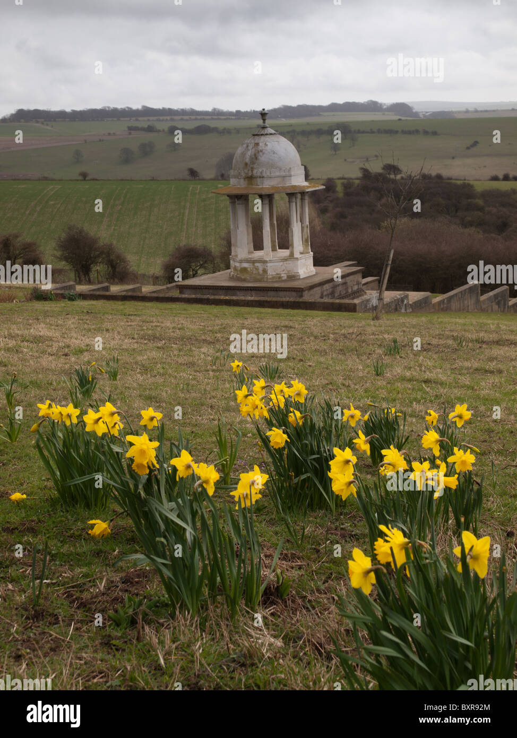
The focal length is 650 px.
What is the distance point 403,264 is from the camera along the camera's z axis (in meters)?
34.8

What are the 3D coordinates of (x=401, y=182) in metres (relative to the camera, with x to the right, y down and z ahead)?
(5.37, -7.00, 24.48)

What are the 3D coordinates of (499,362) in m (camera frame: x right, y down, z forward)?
(3.12, -0.09, 8.46)

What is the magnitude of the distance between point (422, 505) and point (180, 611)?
112cm

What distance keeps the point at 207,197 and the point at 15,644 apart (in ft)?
208

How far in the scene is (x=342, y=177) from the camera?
73.1 meters

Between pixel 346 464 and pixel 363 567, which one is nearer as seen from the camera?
pixel 363 567

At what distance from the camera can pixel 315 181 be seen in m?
71.6

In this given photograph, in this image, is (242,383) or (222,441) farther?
(242,383)

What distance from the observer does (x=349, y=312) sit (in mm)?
17359

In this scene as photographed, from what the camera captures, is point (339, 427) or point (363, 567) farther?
point (339, 427)

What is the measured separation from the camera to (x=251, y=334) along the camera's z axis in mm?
11023

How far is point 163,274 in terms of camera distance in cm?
3888

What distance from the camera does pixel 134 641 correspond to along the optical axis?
249 centimetres

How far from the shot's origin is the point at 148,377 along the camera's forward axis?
23.7ft

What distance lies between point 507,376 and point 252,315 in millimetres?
8352

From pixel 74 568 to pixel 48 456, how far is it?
1670mm

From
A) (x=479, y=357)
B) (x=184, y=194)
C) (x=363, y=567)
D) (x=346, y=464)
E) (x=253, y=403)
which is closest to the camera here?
(x=363, y=567)

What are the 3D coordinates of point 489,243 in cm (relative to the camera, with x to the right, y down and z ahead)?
(1389, -753, 3928)

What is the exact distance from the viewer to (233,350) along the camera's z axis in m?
9.18

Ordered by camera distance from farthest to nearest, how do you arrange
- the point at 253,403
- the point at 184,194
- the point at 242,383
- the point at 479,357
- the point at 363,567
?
the point at 184,194
the point at 479,357
the point at 242,383
the point at 253,403
the point at 363,567

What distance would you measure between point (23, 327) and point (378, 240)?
3129 centimetres

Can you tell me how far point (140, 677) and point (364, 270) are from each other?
1431 inches
